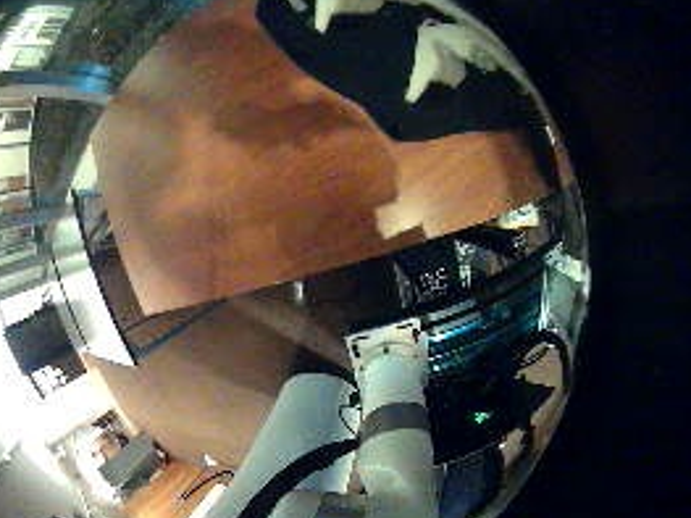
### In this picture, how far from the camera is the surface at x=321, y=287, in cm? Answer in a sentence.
The camera is separated from the surface at x=321, y=287 by 106.3 cm.

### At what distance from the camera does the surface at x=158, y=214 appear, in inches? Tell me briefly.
The surface at x=158, y=214 sits 9.8 in from the camera.

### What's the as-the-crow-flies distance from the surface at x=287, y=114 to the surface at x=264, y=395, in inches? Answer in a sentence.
A straight line from the surface at x=287, y=114 to the surface at x=264, y=395 would be 67.4 in long.

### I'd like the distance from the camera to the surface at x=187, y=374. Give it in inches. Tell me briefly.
The surface at x=187, y=374 is at a depth of 49.9 in.

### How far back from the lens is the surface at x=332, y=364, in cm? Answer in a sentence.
The camera is separated from the surface at x=332, y=364 by 116.9 cm.

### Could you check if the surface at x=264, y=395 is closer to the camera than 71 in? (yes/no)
Yes.

